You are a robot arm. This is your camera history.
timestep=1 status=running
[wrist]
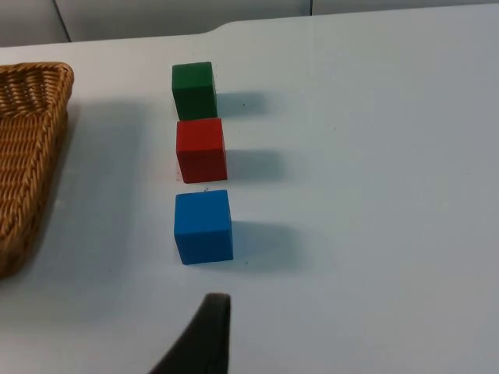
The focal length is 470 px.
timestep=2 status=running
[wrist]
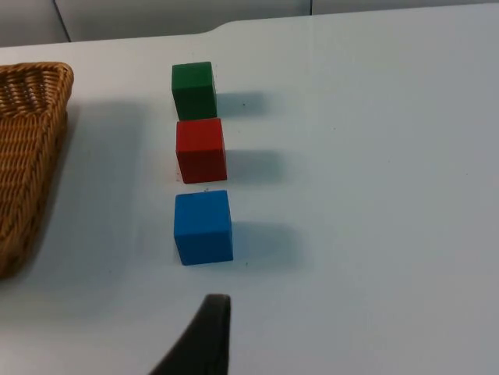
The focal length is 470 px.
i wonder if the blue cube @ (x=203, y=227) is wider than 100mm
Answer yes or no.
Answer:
No.
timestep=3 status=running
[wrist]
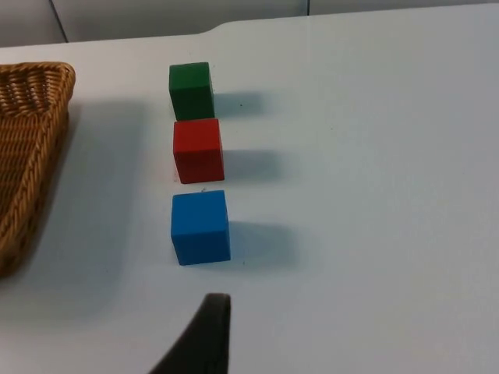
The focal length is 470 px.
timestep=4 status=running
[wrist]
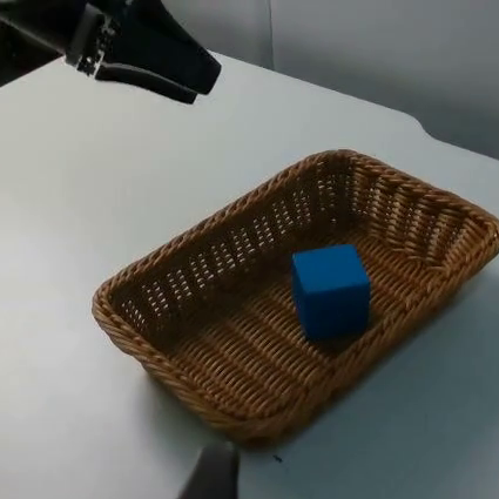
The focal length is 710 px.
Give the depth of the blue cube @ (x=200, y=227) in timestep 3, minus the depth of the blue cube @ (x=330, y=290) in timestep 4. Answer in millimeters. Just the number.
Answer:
-115
